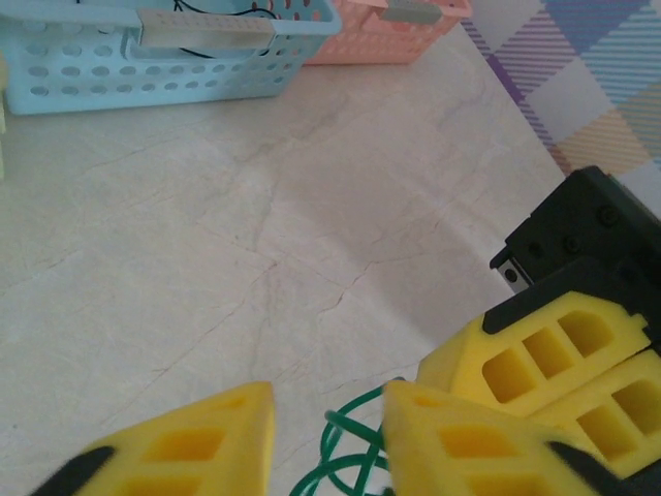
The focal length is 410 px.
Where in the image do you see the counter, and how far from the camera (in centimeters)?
[258, 238], 27.8 centimeters

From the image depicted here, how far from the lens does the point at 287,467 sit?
0.23 metres

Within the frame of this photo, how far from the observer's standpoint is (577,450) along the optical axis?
6.2cm

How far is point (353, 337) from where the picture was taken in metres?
0.28

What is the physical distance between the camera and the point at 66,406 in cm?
19.0

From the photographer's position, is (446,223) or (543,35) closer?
(446,223)

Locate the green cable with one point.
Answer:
[324,450]

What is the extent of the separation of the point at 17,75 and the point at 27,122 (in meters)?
0.04

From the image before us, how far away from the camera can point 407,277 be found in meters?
0.33

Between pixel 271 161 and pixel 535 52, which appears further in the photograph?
pixel 535 52

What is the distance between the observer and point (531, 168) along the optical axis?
0.52 m

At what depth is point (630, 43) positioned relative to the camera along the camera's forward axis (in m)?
0.52

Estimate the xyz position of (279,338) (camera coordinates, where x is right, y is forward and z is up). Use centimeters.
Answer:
(-2.9, 25.7, -5.6)

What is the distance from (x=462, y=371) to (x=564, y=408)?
2.4 centimetres

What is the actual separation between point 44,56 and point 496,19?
0.64m

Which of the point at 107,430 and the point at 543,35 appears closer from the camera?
the point at 107,430

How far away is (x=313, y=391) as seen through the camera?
0.836 ft

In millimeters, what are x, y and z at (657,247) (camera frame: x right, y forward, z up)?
(90, 109, 1)

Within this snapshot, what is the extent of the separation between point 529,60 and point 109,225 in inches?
25.07
